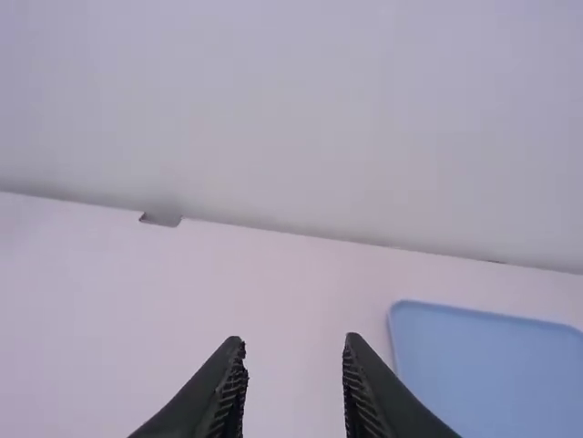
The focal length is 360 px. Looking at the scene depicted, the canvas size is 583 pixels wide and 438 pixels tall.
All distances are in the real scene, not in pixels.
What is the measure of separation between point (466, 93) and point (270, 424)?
47.4 centimetres

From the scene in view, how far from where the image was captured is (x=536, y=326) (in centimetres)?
46.8

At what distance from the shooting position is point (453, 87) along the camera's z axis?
0.484 m

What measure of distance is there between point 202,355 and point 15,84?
0.504m

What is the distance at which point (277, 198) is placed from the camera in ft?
1.961

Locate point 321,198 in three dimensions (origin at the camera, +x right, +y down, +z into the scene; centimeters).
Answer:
(4.7, -4.1, 59.0)

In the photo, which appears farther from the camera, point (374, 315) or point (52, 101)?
point (52, 101)

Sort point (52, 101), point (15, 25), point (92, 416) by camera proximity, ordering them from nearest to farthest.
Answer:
point (92, 416) < point (15, 25) < point (52, 101)

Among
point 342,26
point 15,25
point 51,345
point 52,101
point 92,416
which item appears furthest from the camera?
point 52,101

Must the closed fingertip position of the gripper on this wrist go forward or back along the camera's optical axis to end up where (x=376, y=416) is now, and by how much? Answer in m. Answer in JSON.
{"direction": "back", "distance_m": 0.025}

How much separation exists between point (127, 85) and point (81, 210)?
21.9 centimetres

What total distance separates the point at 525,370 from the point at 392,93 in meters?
0.383

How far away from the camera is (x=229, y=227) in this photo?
592 mm

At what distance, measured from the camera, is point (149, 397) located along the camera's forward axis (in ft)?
1.104

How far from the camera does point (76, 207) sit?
589 millimetres

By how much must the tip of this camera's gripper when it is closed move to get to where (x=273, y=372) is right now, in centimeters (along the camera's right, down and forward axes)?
(-2.1, 12.2, 28.0)

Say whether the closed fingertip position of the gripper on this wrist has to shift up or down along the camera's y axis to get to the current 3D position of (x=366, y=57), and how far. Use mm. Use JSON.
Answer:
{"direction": "up", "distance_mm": 257}

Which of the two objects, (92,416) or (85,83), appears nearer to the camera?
(92,416)

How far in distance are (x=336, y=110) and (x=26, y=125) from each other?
496mm

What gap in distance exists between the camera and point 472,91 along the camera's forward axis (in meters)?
0.485

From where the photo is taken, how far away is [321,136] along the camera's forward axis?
53.7 centimetres

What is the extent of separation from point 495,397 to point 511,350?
0.266 ft

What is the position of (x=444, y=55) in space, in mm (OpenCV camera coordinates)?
(200, -220, 465)

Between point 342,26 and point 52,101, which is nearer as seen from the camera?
point 342,26

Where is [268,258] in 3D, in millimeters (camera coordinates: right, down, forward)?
(-36, 53, 535)

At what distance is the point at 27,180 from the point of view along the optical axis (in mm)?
623

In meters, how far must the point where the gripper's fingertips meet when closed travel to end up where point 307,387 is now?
0.302
